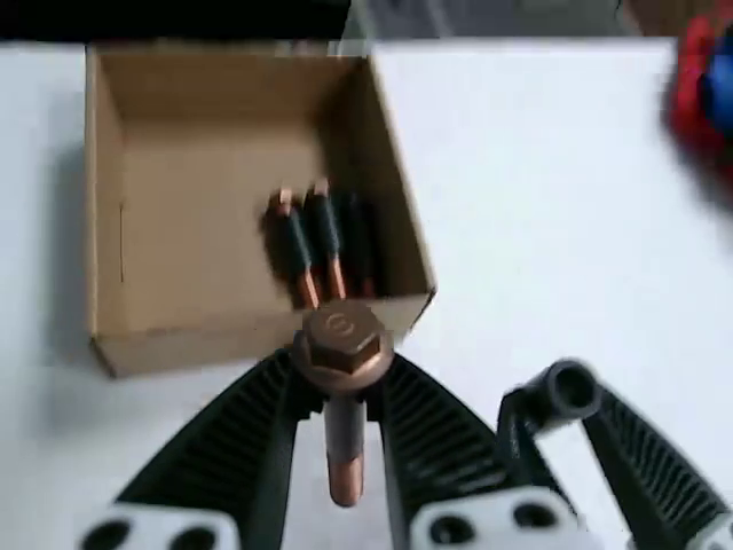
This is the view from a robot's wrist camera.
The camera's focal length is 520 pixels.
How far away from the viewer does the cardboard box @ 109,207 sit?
26.0 cm

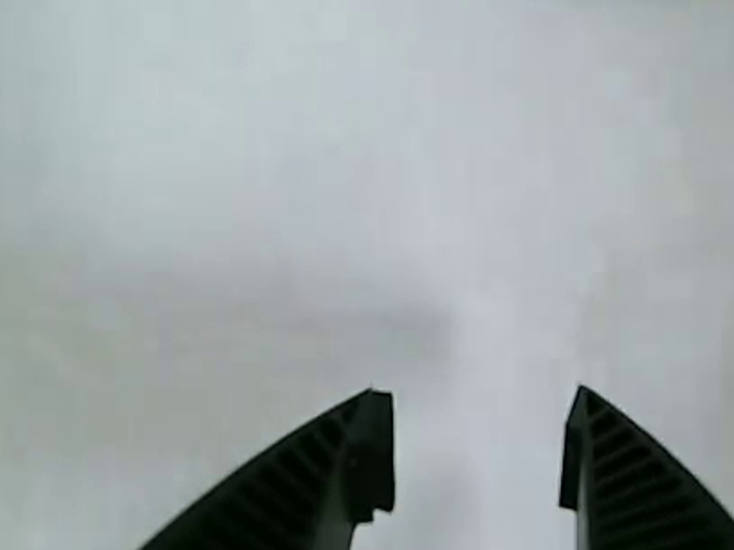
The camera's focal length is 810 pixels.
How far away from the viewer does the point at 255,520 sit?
10.2 cm

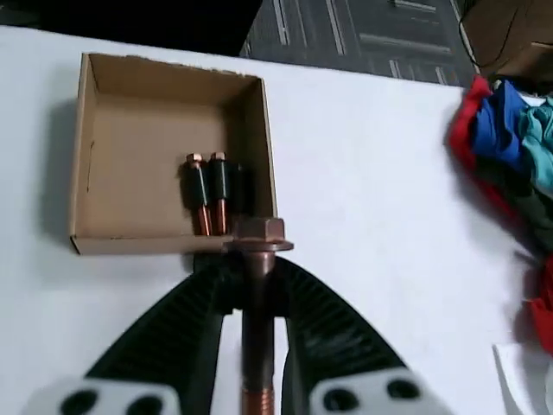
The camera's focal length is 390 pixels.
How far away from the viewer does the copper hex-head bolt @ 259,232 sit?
12.7 cm

